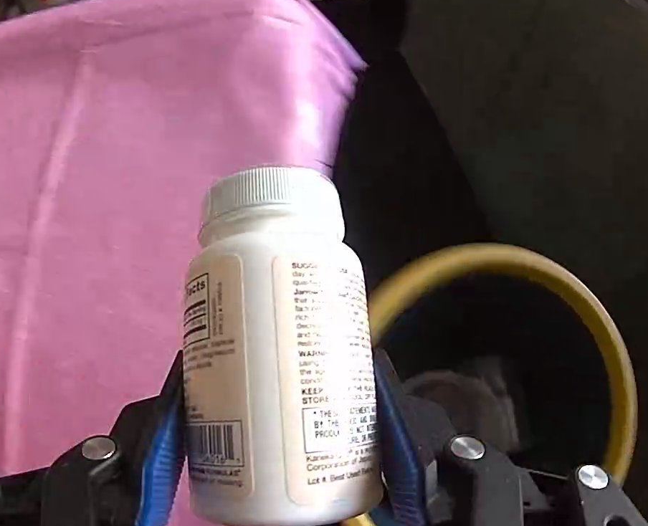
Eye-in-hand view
Who's closer to the camera, the spot at 33,35 or the spot at 302,272?
The spot at 302,272

Is the spot at 26,146 or is the spot at 366,445 the farther one from the camera?
The spot at 26,146

Guess how far the spot at 279,425 is from the lens.
82mm

What is the depth value of the spot at 66,279?
221mm

If I drew a straight line from the spot at 44,391 to the spot at 66,279, how long would it be?
66mm

What's the spatial distance between the spot at 366,445 and the spot at 279,425?
20mm

